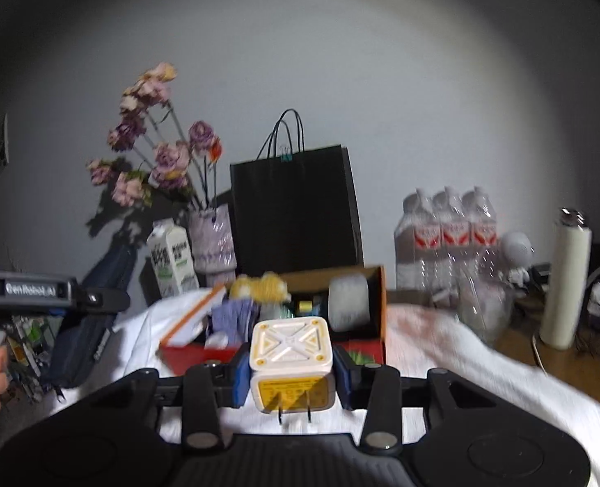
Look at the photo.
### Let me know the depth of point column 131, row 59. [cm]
73.7 centimetres

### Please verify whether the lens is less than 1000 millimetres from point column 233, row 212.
yes

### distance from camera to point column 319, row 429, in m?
0.279 metres

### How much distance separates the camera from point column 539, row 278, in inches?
20.0 inches

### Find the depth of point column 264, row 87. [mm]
648 millimetres

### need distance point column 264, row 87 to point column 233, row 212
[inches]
12.0 inches

